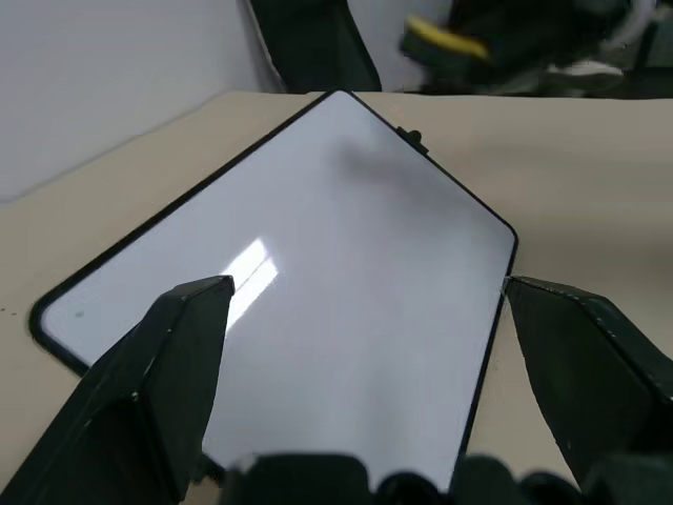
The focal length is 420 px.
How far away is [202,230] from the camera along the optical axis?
0.226 metres

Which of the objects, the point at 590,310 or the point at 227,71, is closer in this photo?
the point at 590,310

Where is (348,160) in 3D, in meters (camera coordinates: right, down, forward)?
(0.007, -0.071, 0.315)

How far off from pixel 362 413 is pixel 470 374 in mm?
76

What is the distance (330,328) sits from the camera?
221 mm

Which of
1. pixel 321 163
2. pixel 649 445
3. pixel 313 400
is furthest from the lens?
pixel 321 163

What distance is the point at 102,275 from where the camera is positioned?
7.28 inches

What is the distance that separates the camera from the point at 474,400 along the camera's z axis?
23.0 cm

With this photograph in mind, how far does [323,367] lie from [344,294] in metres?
0.048

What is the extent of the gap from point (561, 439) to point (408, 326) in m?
0.163

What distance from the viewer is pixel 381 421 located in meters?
0.203

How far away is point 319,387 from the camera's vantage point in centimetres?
19.8

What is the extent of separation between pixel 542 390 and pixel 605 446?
1.9 cm

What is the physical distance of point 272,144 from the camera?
0.288 metres

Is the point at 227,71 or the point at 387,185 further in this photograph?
the point at 227,71

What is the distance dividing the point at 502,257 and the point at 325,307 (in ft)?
0.567

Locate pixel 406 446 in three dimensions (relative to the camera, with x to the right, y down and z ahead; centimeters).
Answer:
(3.3, 9.4, 20.2)

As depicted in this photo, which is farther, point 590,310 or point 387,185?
point 387,185

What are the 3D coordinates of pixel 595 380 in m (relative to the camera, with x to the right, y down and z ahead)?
(0.043, 0.021, 0.069)

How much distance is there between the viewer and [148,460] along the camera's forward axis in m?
0.063

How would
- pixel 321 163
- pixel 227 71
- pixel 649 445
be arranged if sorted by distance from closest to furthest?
pixel 649 445
pixel 321 163
pixel 227 71

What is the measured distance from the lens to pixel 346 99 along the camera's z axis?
0.350m

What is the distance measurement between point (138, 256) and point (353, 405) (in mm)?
127
